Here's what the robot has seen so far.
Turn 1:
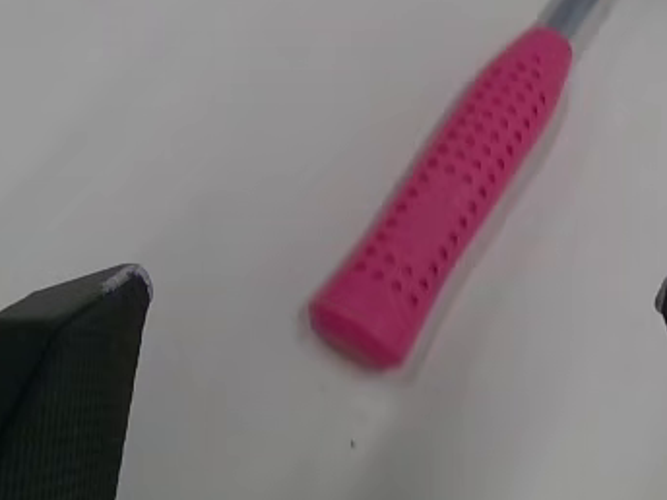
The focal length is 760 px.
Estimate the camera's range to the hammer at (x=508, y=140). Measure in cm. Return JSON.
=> {"estimate_cm": 18.5}
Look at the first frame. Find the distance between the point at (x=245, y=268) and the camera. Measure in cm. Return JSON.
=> {"estimate_cm": 17.3}
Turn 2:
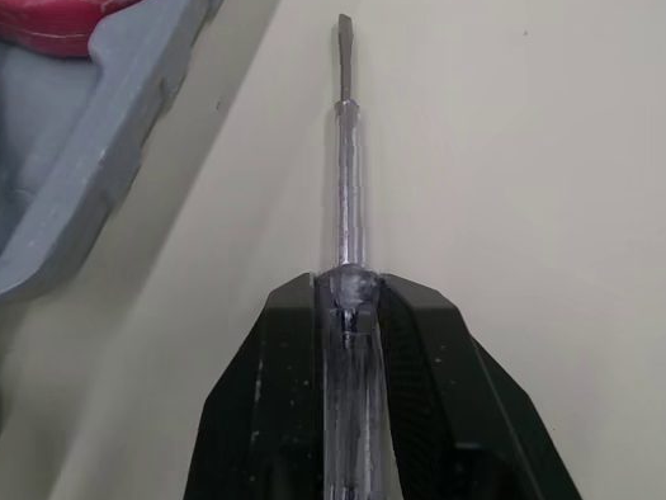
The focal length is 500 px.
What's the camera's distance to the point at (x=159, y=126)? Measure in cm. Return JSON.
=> {"estimate_cm": 10.7}
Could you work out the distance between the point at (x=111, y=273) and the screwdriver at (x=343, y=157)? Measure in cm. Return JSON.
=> {"estimate_cm": 5.4}
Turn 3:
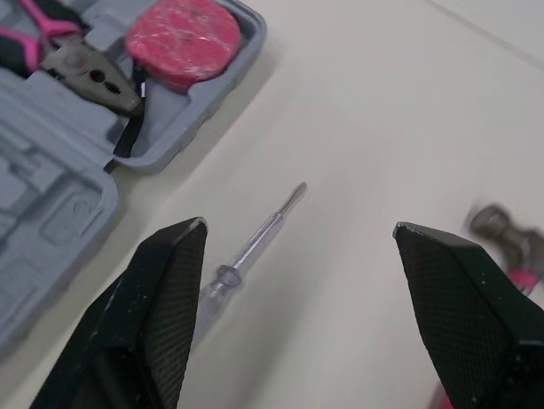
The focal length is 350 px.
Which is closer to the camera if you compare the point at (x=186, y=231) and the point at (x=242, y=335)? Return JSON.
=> {"estimate": "point at (x=186, y=231)"}
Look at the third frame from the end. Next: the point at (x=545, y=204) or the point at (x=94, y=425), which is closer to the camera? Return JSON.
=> {"estimate": "point at (x=94, y=425)"}
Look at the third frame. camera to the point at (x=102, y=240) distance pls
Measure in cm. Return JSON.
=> {"estimate_cm": 16.7}
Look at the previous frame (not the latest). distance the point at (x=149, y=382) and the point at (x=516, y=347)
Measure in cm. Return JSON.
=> {"estimate_cm": 7.4}
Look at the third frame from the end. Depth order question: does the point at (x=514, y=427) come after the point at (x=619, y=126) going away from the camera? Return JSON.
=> {"estimate": false}
